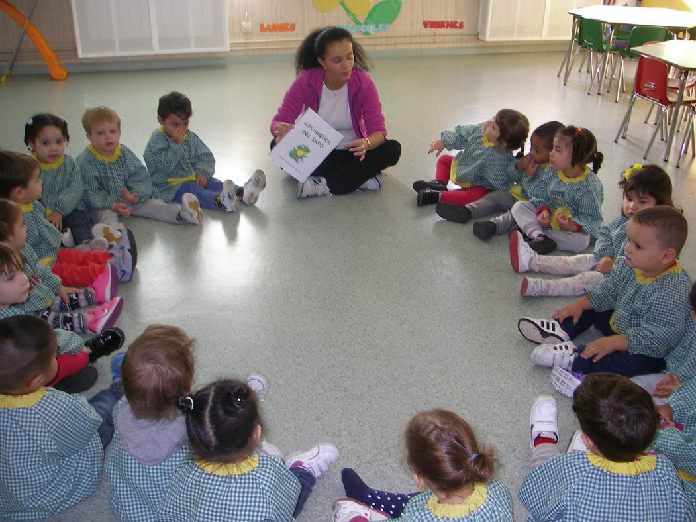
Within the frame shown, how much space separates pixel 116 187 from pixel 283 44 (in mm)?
4153

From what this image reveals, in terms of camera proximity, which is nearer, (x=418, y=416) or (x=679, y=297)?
(x=418, y=416)

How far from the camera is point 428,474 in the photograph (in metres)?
1.25

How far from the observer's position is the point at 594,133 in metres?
4.80

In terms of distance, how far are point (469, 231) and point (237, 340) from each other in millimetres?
1437

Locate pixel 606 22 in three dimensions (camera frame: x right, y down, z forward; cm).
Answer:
(229, -211, 571)

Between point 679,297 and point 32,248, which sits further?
point 32,248

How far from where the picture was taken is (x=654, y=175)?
2535 millimetres

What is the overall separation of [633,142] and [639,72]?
1.58 feet

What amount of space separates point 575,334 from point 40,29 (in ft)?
18.8

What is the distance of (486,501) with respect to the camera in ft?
4.26

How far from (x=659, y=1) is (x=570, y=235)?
521 cm

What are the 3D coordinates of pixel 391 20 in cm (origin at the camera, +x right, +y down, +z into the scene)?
(48, -266, 711)

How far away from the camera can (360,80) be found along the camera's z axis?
3686mm

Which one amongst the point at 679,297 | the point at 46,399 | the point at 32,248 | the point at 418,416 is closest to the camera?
the point at 418,416

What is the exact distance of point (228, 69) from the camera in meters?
6.51

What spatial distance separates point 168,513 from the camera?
1.51 m

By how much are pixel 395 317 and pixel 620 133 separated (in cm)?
298

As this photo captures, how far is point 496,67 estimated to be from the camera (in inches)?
271

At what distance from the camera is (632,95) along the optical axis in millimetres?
4629

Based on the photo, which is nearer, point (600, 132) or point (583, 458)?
point (583, 458)

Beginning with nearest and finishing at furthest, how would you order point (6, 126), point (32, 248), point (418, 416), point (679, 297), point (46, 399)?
point (418, 416) < point (46, 399) < point (679, 297) < point (32, 248) < point (6, 126)

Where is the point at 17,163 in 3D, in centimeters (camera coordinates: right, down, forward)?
(-132, -39, 257)
